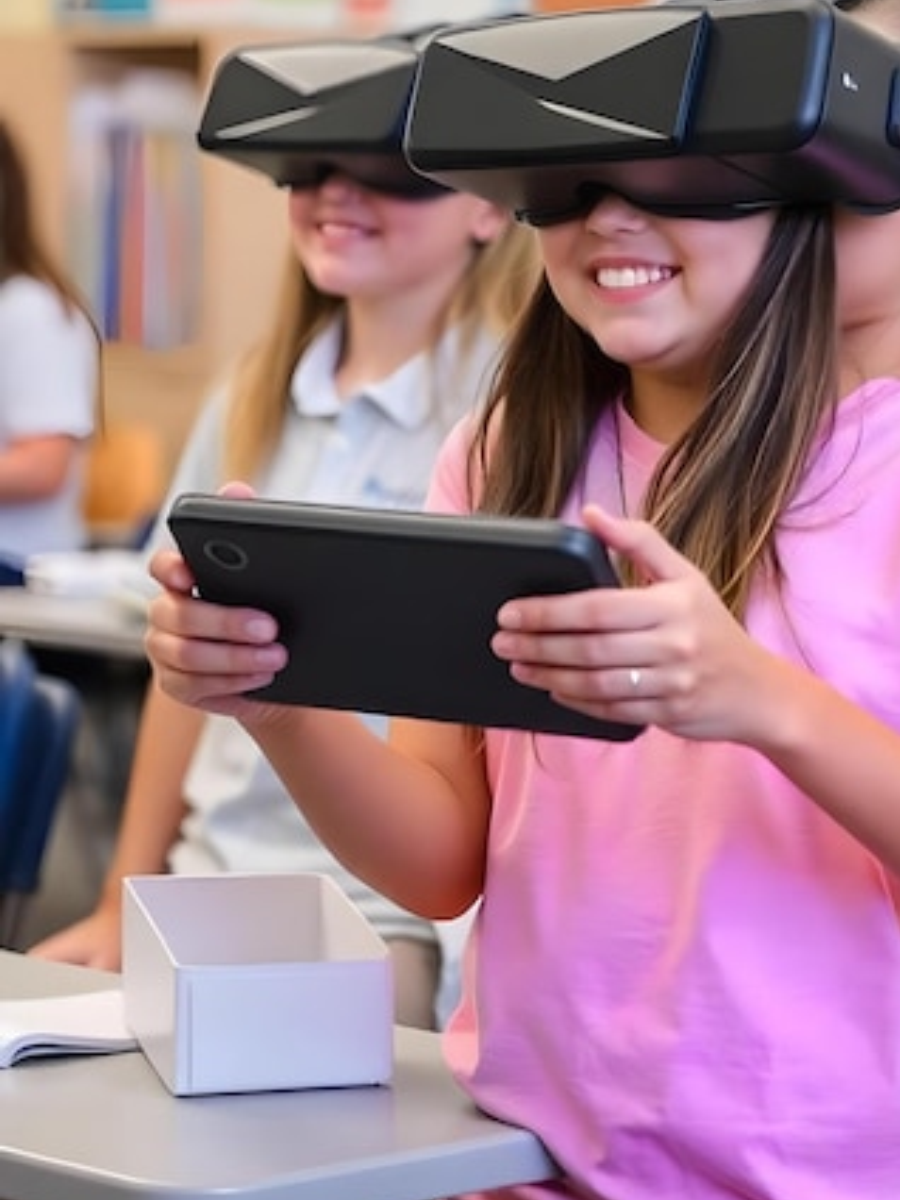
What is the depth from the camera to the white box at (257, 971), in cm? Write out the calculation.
Edges: (122, 986), (393, 986)
Actual span across the view ≈ 13.4 cm
Span in the image = 393 − 122 = 271 px
Focal length ≈ 2790 px
Depth = focal length × actual span ÷ span in the image = 2790 × 13.4 ÷ 271 = 138.0 cm
